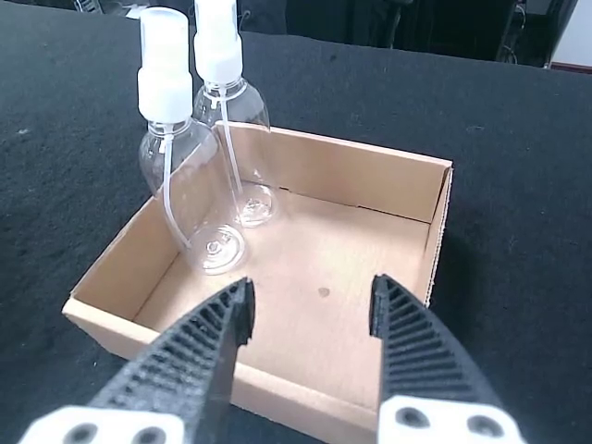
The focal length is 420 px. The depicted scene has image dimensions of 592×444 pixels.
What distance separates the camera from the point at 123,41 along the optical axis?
441 millimetres

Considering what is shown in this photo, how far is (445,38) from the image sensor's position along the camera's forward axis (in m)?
1.535

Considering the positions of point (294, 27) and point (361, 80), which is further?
point (294, 27)

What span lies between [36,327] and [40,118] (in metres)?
0.207

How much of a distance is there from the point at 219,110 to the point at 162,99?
4.0 centimetres

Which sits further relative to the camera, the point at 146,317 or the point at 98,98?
the point at 98,98

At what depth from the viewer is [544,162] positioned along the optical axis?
0.943 feet

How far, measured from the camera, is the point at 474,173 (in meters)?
0.286

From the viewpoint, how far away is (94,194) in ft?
1.006

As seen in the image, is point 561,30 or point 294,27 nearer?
point 294,27

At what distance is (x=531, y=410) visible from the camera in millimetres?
194

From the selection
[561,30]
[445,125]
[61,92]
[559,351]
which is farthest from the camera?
[561,30]

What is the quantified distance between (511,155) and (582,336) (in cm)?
13.2

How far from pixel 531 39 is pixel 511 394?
1827 mm

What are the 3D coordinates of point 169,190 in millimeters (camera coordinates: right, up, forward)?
(-58, 13, 202)

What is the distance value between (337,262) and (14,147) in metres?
0.286

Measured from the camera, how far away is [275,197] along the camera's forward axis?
0.276m

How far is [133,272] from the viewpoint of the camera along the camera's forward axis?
0.229 meters

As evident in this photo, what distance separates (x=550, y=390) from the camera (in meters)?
0.198

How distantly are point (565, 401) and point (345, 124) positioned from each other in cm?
22.8

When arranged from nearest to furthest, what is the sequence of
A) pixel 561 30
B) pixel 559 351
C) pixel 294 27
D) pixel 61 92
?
pixel 559 351
pixel 61 92
pixel 294 27
pixel 561 30

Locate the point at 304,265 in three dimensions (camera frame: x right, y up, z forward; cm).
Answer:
(0.8, -2.9, 24.9)

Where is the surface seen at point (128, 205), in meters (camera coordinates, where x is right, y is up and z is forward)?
(-0.115, 0.007, 0.297)
